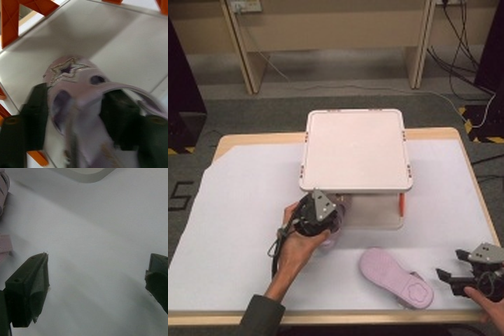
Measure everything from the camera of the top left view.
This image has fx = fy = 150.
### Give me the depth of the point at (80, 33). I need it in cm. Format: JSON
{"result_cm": 25.0}

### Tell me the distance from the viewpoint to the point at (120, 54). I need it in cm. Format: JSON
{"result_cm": 20.4}

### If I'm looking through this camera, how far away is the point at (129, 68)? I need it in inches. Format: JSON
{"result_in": 7.4}

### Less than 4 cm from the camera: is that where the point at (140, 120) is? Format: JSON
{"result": false}

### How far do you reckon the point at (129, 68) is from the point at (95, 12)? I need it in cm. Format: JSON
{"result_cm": 14.1}

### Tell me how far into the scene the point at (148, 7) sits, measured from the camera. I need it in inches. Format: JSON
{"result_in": 10.1}

